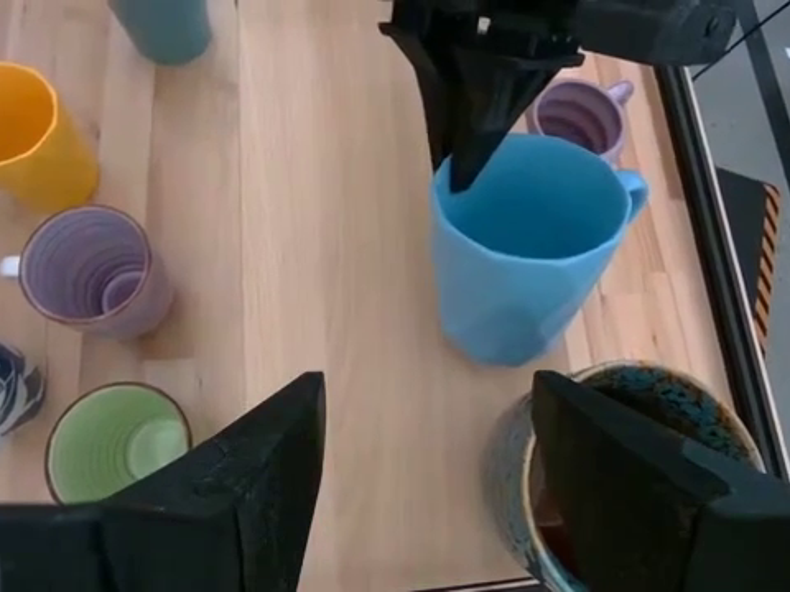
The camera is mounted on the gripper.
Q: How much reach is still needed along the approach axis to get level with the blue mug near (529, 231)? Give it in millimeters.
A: About 191 mm.
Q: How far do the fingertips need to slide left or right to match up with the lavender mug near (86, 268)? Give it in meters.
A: Left: 0.241 m.
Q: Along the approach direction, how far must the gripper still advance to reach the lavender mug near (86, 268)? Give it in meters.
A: About 0.299 m.
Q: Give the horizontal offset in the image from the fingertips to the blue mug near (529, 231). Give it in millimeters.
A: Right: 68 mm.
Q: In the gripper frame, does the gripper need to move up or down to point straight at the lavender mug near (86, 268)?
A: Down.
